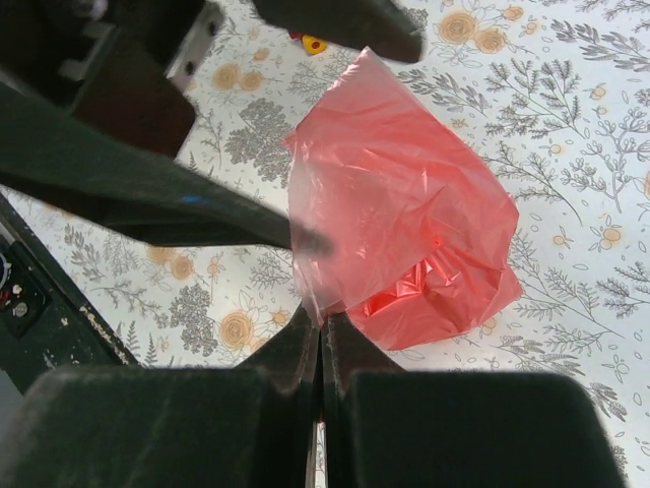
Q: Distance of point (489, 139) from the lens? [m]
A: 0.399 m
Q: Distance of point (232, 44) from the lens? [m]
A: 0.531 m
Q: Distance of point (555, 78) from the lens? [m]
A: 0.394 m
